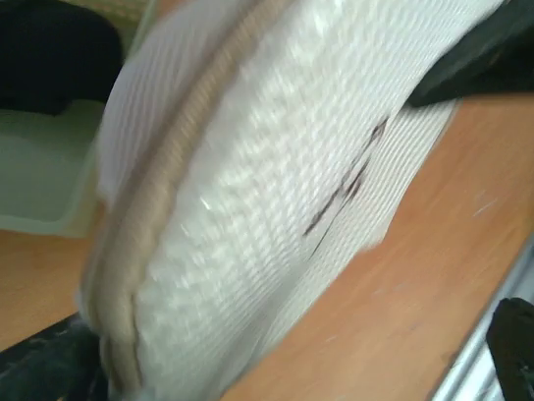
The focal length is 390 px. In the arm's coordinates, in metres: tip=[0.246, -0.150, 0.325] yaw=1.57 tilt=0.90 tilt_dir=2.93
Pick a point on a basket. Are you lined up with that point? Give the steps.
Basket: at (49, 197)
Spot straight below the gripper: (231, 341)
Error right in the picture ≈ -0.192 m
Error up in the picture ≈ 0.127 m
Picture right, in the arm's axes = (cos(yaw), sin(yaw)) = (cos(1.57), sin(1.57)) = (0.001, 1.000)
Picture up, in the arm's axes = (-sin(yaw), cos(yaw)) = (-1.000, 0.001)
Move = error right × picture right + error up × picture up = -0.192 × (0.001, 1.000) + 0.127 × (-1.000, 0.001) = (-0.127, -0.192) m
Goal = tip + move = (0.246, -0.150) + (-0.127, -0.192) = (0.119, -0.342) m
Distance to move = √((-0.127)² + (-0.192)²) = 0.230 m
Lined up (within 0.02 m)? 0.230 ≥ 0.02, so no
